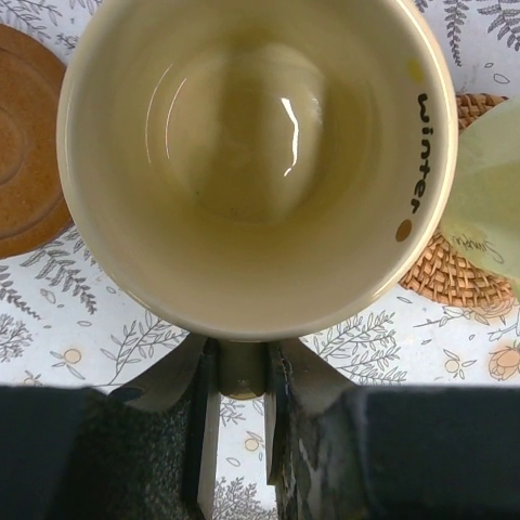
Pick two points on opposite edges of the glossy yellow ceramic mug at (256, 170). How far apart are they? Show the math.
Actual size ≈ 8.2 cm
Edge pixels: (61, 170), (453, 170)
Size in pixels = 453 - 61 = 392 px
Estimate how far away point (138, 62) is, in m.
0.104
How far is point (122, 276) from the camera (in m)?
0.091
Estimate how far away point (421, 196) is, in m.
0.093
